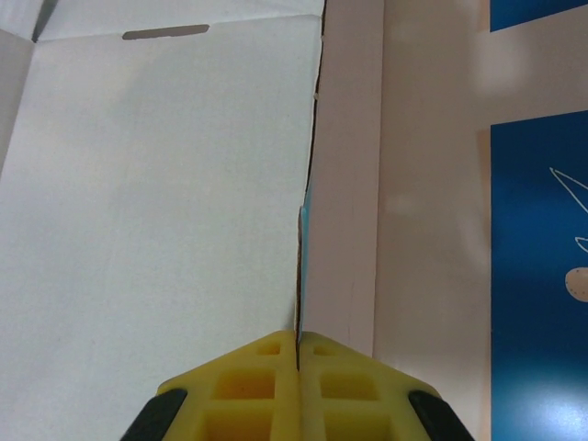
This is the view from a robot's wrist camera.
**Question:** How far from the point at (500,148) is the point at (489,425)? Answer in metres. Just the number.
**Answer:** 0.325

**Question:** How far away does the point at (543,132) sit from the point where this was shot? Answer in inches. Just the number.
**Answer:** 16.2

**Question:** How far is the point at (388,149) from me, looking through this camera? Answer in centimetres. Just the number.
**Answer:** 51.8

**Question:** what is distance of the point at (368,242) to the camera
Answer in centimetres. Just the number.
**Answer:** 45.0

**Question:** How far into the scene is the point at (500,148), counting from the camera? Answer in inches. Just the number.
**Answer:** 17.2

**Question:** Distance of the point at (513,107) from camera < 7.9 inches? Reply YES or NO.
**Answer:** NO

